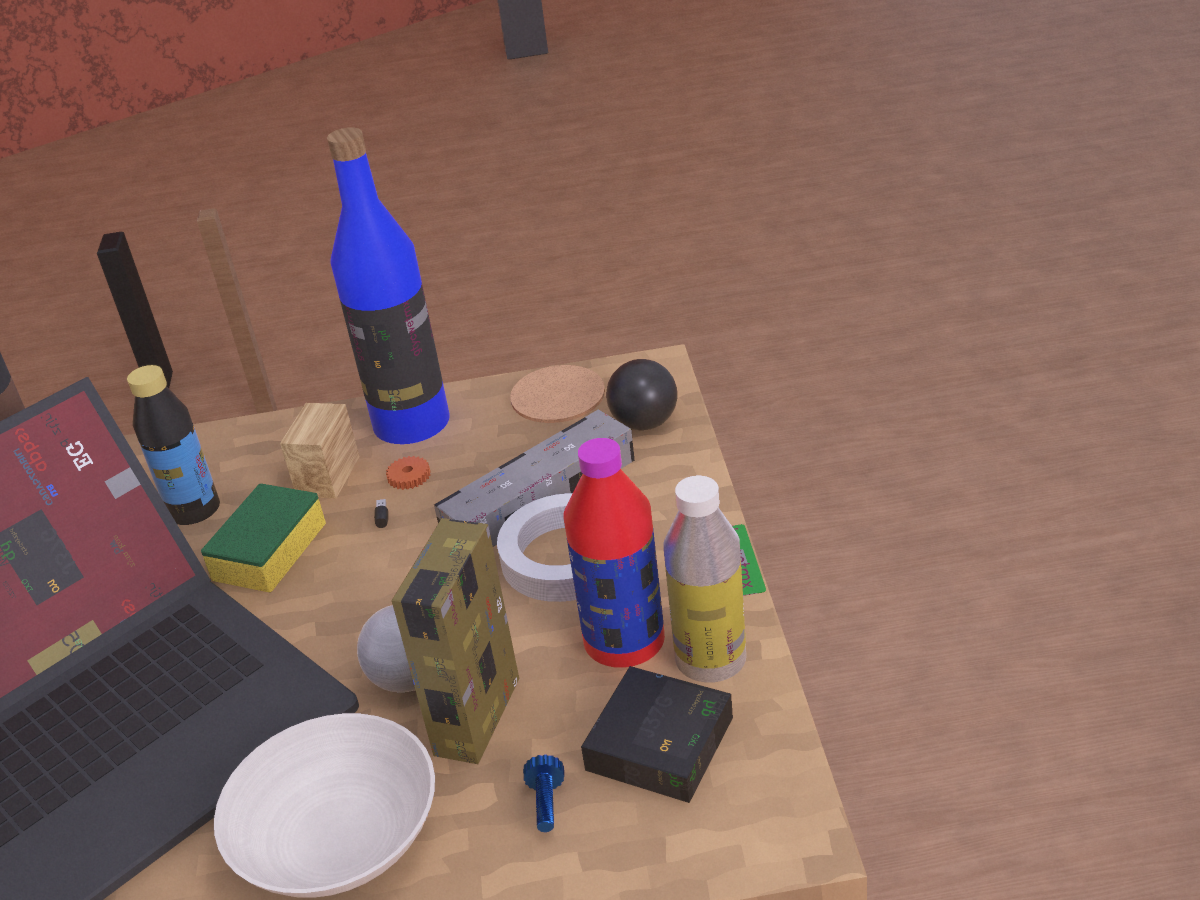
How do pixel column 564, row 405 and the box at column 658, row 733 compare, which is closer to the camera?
box at column 658, row 733
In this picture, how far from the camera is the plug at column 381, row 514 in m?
1.22
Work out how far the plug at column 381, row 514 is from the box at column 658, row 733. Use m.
0.37
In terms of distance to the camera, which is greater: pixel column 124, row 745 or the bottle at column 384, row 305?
bottle at column 384, row 305
